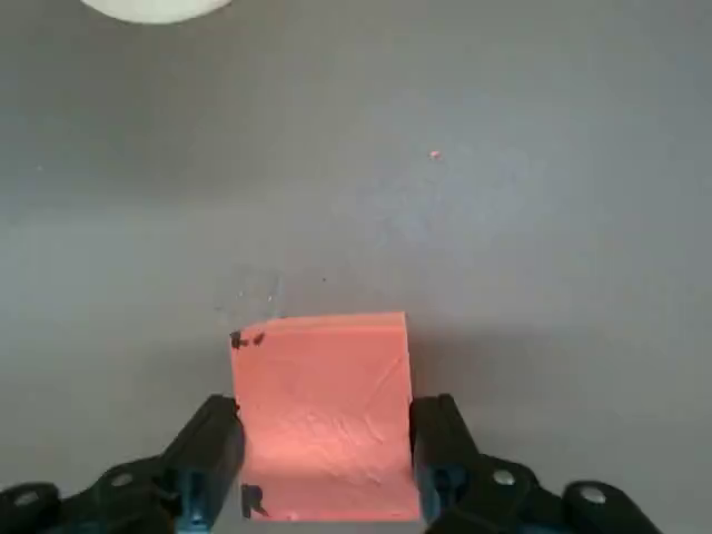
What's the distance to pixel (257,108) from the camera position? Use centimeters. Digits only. 20.3
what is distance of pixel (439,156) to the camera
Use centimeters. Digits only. 19.3
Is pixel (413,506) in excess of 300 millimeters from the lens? no
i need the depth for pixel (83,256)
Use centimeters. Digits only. 21.3
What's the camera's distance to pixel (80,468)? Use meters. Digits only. 0.211
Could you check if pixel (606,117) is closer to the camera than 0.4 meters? yes
